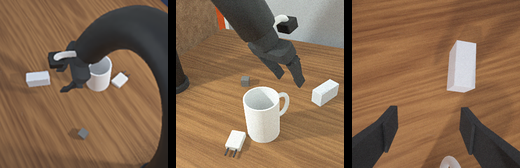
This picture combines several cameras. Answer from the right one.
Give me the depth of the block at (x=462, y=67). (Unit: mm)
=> roughly 180 millimetres
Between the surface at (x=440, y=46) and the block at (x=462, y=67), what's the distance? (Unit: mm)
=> roughly 70 millimetres
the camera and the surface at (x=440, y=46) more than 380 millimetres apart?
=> no
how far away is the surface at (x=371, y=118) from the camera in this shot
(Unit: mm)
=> roughly 181 millimetres
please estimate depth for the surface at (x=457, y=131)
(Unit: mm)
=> roughly 199 millimetres
